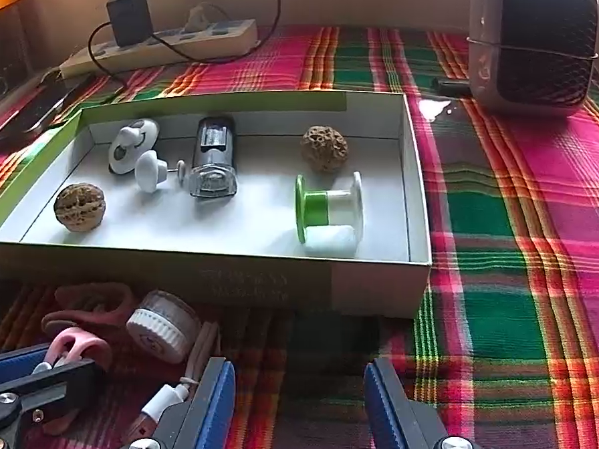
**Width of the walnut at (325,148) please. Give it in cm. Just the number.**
2.9

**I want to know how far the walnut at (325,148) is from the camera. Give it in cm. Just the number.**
22.6

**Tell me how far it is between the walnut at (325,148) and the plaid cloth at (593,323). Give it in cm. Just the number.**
17.1

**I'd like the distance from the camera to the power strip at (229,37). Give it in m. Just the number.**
0.396

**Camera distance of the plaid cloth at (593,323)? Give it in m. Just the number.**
0.159

